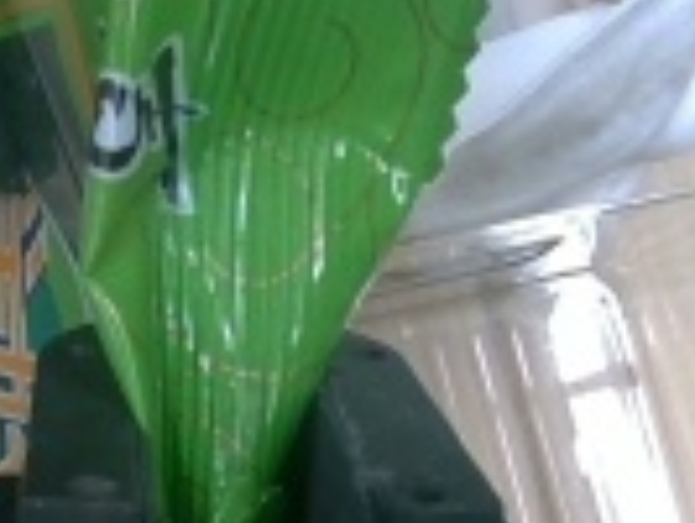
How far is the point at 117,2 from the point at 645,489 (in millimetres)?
253

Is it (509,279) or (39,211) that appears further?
(509,279)

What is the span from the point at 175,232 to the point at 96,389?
0.01m

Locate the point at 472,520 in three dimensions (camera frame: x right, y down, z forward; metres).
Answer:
(0.008, 0.017, 0.076)

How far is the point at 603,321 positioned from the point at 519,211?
8.6cm

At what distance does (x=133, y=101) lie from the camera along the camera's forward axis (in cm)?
8.1

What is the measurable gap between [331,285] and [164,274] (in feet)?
0.04

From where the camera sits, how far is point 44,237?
0.10 metres

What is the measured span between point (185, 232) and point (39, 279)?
2.9 centimetres

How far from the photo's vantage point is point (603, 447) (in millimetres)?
304

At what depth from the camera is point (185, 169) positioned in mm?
82

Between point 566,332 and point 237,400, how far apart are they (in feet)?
0.76

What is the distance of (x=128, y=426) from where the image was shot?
8.2 cm

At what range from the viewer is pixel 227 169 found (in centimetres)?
8.2

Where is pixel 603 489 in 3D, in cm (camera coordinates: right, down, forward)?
(6.2, 5.8, 30.1)

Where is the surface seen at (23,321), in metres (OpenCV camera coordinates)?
(-0.033, 0.006, 0.112)

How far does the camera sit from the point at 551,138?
0.718 ft

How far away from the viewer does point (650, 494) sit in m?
0.30

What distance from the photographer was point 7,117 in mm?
100
